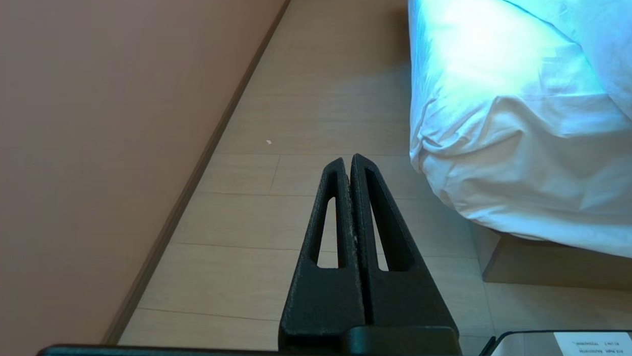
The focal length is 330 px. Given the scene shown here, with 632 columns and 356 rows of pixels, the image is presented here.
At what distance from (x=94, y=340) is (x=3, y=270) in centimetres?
29.1

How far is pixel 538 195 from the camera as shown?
1.613 ft

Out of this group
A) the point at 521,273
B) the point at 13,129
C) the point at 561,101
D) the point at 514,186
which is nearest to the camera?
the point at 561,101

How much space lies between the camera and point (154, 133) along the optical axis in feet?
3.046

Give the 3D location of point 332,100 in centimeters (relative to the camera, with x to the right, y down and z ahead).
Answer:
(7.4, -33.8, 143.3)

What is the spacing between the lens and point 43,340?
62.4cm

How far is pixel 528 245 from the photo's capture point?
2.115 ft

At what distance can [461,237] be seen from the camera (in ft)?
2.910

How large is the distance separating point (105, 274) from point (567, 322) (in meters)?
1.044

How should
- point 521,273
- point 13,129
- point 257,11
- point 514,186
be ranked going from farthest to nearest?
point 257,11, point 521,273, point 13,129, point 514,186

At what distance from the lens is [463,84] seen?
1.481 feet

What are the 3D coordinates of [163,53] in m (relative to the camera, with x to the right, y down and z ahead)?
(-0.441, -0.363, 0.963)

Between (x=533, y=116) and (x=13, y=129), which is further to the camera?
(x=13, y=129)

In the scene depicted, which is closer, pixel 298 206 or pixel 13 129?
pixel 13 129

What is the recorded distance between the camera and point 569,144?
0.434 metres

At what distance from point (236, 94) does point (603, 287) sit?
1.396m

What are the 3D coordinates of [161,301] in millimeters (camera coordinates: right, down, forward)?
(-403, 323, 856)

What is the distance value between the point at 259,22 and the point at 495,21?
1502 millimetres

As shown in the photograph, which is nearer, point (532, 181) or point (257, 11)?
point (532, 181)

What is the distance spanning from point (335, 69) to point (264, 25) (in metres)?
0.546

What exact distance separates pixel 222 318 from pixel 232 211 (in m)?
0.334

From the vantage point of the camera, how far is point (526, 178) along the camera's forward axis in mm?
474

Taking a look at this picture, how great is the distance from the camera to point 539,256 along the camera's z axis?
67.4 cm
